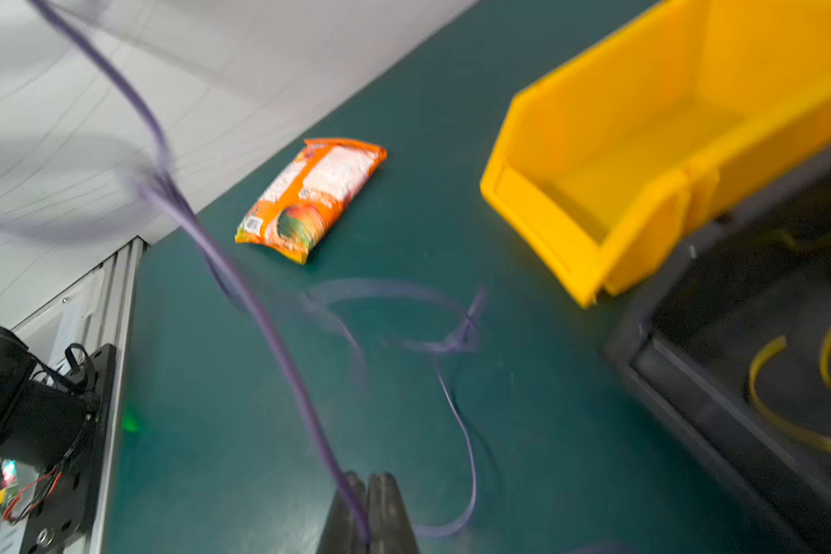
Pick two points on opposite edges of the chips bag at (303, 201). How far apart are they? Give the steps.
True size ≈ 15.5 cm
Opposite edges: (269, 247), (351, 140)
Apparent size = √((351 − 269)² + (247 − 140)²) = 135 px
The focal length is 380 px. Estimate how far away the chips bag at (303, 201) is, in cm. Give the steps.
Depth = focal length × true size / apparent size = 380 × 15.5 / 135 = 43.6 cm
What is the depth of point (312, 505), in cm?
24.5
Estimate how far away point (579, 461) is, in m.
0.200
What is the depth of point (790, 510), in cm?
13.6
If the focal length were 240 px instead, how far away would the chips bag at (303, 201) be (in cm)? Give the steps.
Depth = focal length × true size / apparent size = 240 × 15.5 / 135 = 27.6 cm
